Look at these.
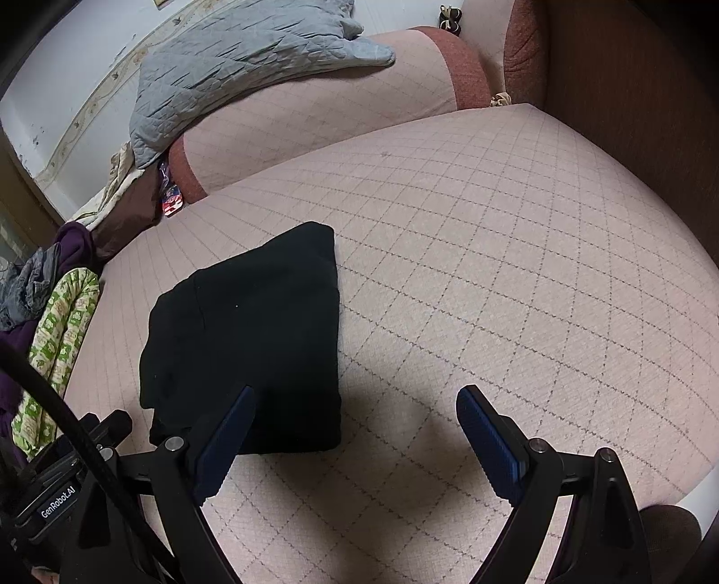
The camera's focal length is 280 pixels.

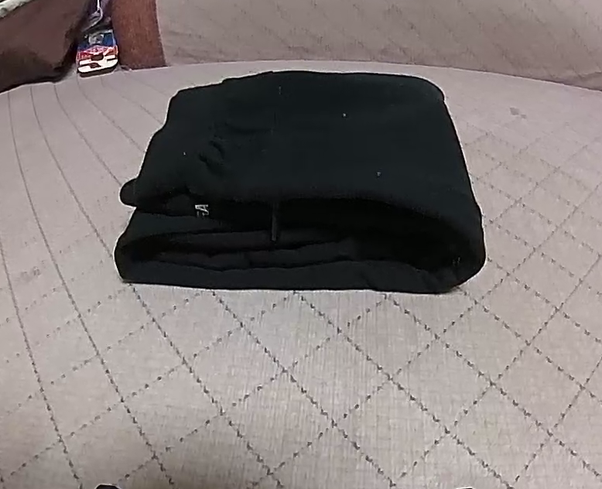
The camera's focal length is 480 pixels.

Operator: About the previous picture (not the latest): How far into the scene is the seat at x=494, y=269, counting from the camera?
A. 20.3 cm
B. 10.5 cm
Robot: A.
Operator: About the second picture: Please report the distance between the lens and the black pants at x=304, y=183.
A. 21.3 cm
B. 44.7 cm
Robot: A.
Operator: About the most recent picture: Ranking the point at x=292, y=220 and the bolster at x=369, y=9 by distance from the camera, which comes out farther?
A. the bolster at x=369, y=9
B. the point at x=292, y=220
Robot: A.
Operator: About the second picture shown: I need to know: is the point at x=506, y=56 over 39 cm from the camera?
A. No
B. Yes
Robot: B.
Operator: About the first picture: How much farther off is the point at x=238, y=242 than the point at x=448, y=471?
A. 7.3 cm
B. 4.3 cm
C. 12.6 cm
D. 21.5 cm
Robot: D.
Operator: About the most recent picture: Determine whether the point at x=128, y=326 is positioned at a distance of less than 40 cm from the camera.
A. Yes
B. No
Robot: A.
